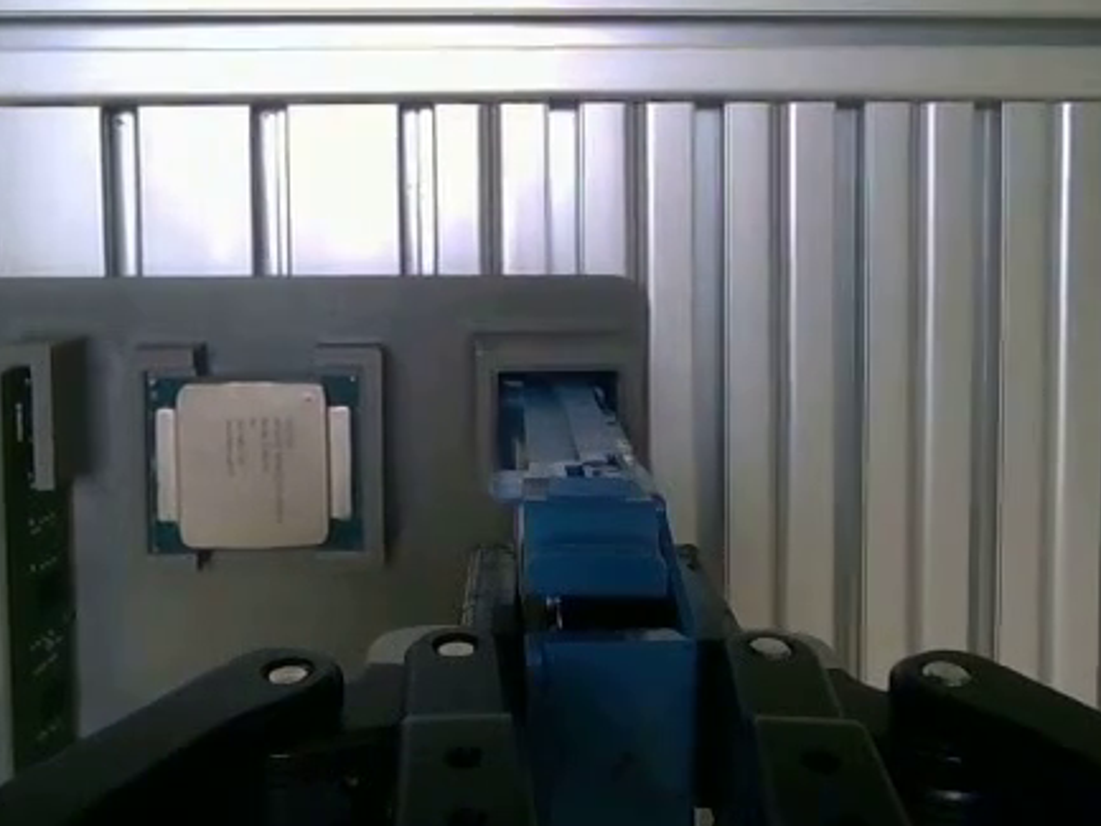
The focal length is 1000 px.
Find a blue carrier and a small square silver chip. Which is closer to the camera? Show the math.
Blue carrier: at (596, 613), depth: about 12.2 cm
Small square silver chip: at (253, 463), depth: about 25.1 cm
Compare the depths: 12.2 < 25.1
Answer: blue carrier
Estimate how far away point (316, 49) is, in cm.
27.0
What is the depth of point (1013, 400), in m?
0.29
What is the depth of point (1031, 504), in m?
0.29
